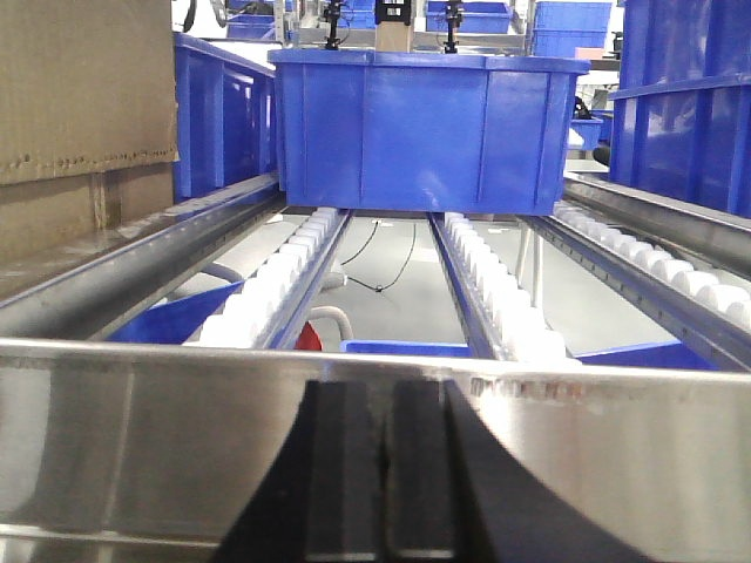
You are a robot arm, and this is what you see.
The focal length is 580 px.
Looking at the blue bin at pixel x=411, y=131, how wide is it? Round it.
It's about 18 centimetres across.
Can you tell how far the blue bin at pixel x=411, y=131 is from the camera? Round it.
Depth: 66 centimetres.
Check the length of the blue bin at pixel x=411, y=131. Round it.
around 33 centimetres
